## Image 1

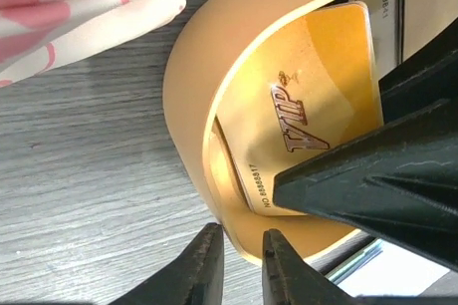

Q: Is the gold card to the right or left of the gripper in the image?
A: right
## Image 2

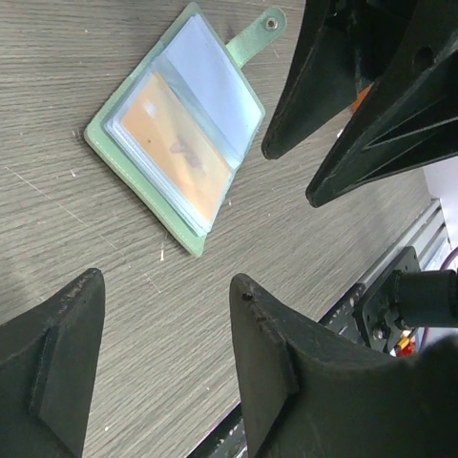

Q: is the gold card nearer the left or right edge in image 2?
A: left
